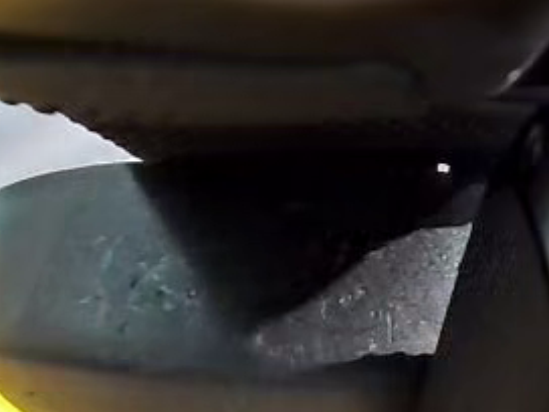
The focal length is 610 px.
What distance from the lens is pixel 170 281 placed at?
9.1 cm

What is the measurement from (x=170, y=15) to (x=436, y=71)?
0.080 feet

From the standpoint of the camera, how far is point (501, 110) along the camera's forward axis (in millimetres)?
67

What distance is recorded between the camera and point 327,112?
0.216ft

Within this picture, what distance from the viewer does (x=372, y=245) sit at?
82 millimetres

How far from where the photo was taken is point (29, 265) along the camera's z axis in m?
0.106

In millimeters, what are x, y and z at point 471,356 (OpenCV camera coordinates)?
(23, 18, 69)

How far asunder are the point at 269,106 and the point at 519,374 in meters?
0.039

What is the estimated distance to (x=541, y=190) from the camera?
0.061 m

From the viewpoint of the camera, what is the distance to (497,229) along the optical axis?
0.221ft

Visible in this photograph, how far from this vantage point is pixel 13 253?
0.110 metres

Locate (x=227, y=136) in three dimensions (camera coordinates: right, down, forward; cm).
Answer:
(-0.6, -0.8, 8.1)

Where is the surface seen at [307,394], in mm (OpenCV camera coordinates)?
(4, 25, 80)

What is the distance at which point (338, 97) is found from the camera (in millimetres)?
63

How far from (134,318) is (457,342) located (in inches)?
1.82

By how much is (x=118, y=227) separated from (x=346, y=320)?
0.132 ft
